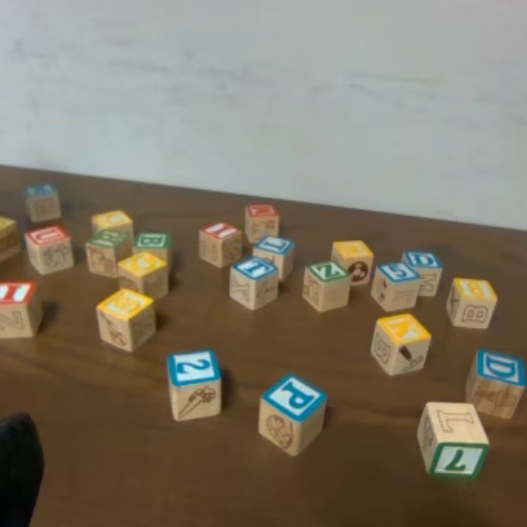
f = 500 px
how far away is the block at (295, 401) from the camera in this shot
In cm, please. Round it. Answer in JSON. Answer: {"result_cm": 29}
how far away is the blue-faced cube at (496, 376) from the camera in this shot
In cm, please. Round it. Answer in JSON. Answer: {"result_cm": 33}
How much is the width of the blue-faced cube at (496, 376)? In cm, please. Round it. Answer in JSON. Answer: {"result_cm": 3}
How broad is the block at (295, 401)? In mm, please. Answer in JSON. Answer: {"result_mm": 41}
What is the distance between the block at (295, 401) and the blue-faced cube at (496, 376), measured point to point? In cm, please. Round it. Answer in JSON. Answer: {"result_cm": 14}
